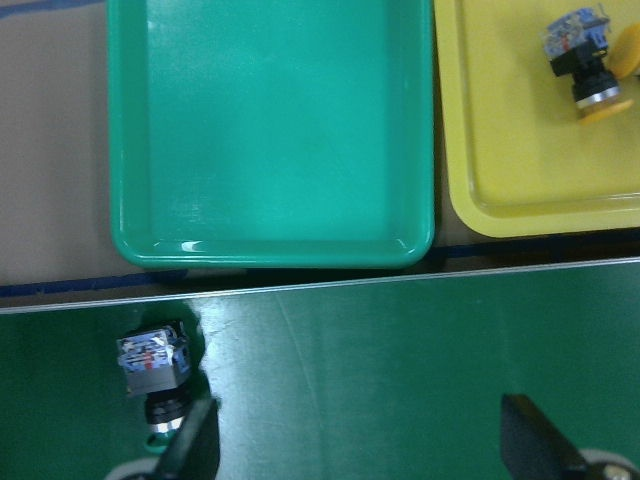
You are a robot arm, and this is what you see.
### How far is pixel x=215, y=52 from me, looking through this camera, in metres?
0.380 metres

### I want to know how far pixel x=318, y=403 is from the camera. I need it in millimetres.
317 millimetres

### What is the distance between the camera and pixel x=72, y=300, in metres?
0.398 metres

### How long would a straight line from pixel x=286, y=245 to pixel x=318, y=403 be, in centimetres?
12.4 centimetres

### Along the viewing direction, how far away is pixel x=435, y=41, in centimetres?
35.0 centimetres

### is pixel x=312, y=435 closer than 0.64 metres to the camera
yes

